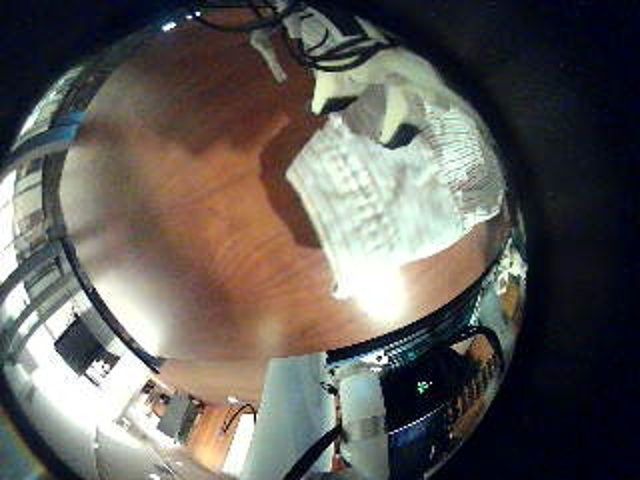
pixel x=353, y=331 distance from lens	15 centimetres
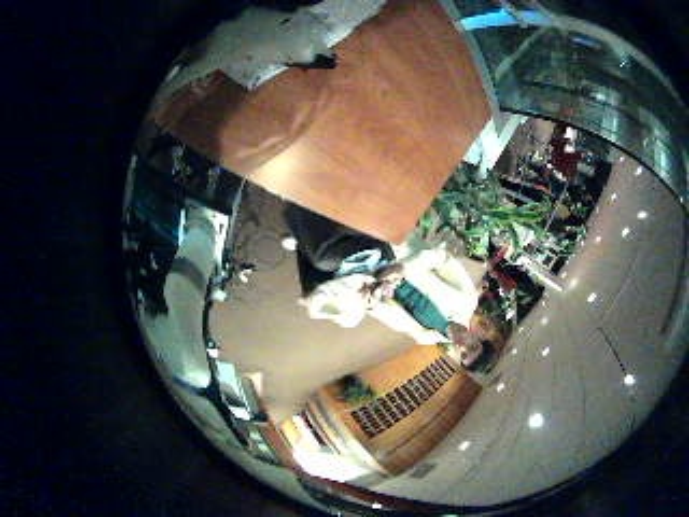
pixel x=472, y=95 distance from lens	40 centimetres
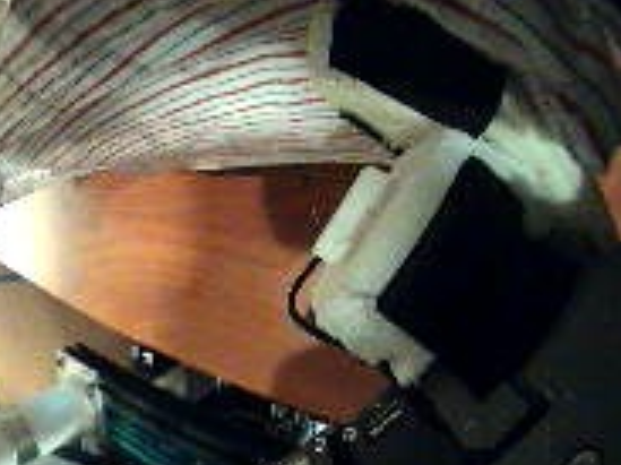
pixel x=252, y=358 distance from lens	17 centimetres
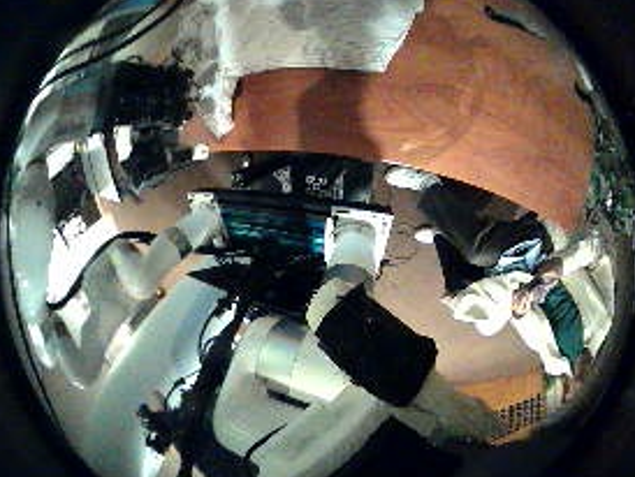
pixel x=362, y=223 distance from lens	37 centimetres
